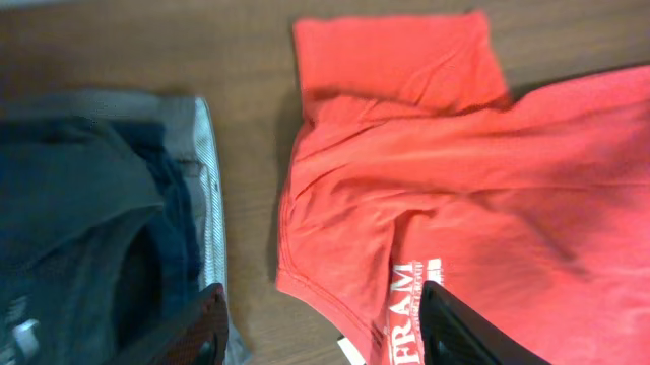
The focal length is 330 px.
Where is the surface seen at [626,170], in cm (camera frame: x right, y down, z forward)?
(33.3, -1.4, 36.1)

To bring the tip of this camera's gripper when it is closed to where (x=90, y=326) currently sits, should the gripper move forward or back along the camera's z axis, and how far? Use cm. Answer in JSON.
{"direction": "forward", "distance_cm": 10.5}

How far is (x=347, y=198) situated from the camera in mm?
334

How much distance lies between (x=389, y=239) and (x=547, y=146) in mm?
201

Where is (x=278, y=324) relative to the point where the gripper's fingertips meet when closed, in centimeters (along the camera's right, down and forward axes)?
(-4.6, 10.8, 23.2)

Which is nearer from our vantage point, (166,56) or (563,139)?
(166,56)

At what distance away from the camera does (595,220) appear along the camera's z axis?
358 millimetres

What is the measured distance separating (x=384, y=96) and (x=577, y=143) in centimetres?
22.0

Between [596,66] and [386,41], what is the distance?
237 millimetres

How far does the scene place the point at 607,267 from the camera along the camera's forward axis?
0.358 meters

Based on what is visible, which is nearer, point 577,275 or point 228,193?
point 228,193

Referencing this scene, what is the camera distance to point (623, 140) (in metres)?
0.361

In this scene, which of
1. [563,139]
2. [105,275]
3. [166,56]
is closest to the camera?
[105,275]

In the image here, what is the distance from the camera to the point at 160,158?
27.6 cm

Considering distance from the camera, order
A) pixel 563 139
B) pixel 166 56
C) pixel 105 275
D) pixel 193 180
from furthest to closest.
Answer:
pixel 563 139 → pixel 166 56 → pixel 193 180 → pixel 105 275

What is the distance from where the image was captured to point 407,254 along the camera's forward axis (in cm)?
33.9

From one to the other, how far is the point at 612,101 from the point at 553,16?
0.115 metres

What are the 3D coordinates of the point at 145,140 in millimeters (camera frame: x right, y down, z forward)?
(-149, -36, 272)

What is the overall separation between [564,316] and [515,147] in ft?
0.628

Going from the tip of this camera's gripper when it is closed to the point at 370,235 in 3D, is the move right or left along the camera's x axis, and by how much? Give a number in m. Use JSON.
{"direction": "right", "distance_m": 0.046}

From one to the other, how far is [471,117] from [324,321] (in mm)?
261

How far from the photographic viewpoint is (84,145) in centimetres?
21.6

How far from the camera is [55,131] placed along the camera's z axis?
0.215 m

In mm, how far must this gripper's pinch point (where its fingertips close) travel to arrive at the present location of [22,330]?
190

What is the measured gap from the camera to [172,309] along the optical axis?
10.34 inches

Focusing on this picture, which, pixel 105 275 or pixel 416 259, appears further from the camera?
pixel 416 259

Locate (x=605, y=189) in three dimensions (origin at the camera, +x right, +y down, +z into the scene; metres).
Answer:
(0.308, 0.006, 0.359)
